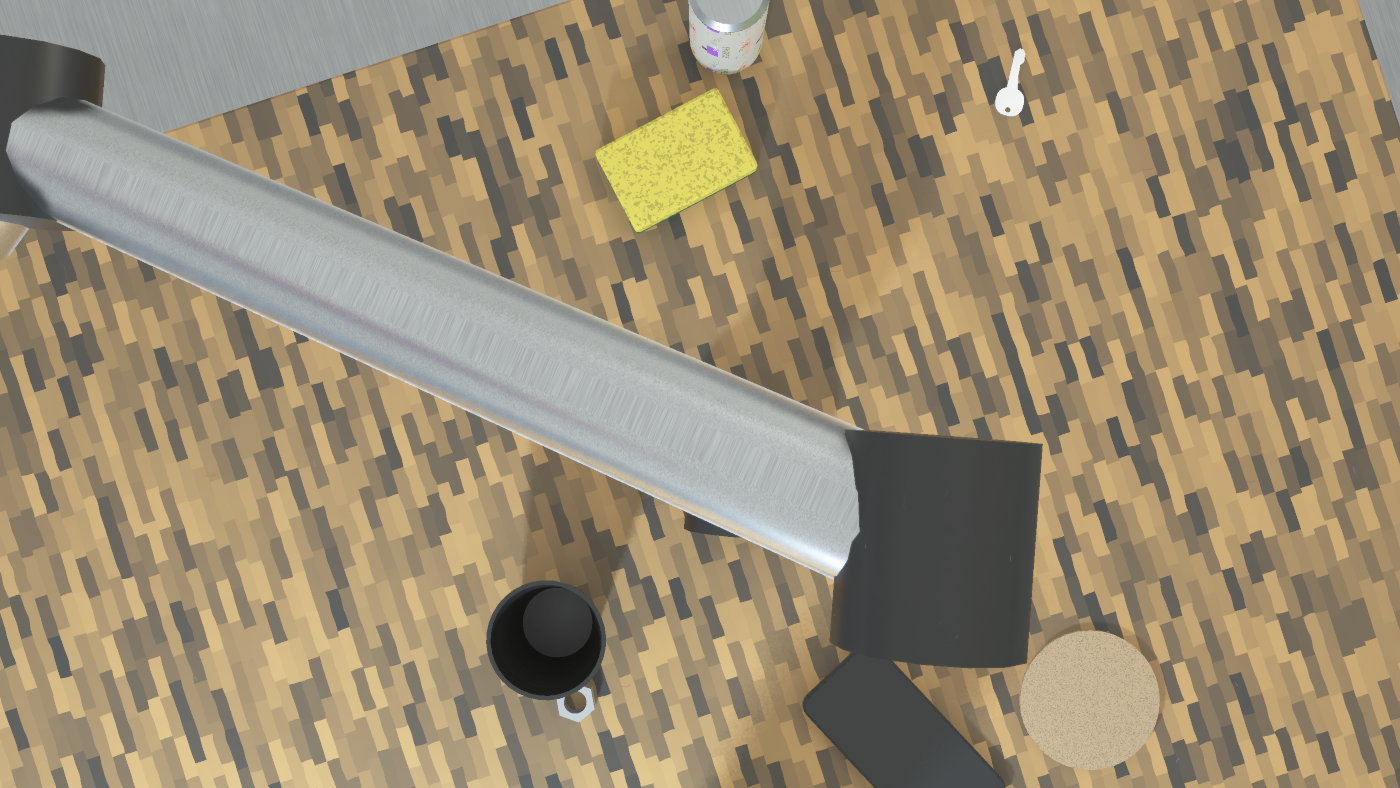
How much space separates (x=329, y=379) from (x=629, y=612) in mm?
278

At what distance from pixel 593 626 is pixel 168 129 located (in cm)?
118.8

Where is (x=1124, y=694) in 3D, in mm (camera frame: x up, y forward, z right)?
(-219, 1095, 309)

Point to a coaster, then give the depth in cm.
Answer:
[1089,699], 109.5 cm

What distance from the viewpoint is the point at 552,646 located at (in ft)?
3.594

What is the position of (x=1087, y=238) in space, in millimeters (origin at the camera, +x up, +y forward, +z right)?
(114, 1101, 284)

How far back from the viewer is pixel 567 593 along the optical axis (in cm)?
109.6

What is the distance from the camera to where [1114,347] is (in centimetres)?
110.1

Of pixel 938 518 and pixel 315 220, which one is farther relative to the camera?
pixel 315 220

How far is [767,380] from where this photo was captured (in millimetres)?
1100

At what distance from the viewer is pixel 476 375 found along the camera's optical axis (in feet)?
1.940

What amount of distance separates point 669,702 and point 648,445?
572mm

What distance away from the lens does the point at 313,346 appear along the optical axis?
1.101m

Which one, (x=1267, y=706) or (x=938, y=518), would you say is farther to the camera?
(x=1267, y=706)

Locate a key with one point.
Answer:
[1011, 91]

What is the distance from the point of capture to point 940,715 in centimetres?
109.1

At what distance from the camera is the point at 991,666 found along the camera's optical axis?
1.721 ft

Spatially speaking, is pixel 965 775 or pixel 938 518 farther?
pixel 965 775

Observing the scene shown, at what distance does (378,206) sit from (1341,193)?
706 mm
